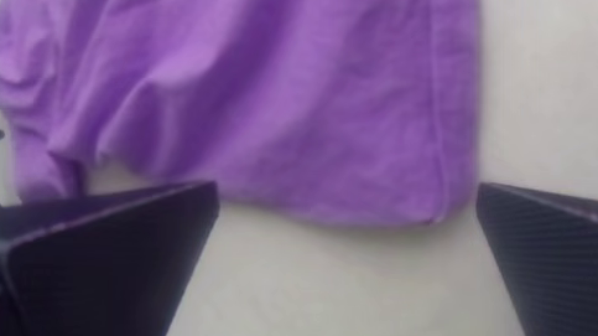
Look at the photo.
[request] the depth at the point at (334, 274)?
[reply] 208 mm
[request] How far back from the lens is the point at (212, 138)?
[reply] 208 mm
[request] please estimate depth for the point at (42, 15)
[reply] 316 mm
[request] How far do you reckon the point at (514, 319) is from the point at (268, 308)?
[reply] 140 mm
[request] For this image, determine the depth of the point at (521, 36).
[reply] 127 mm
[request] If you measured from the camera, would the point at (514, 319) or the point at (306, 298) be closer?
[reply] the point at (514, 319)
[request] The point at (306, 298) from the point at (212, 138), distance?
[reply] 98 mm
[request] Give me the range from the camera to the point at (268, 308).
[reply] 247 mm
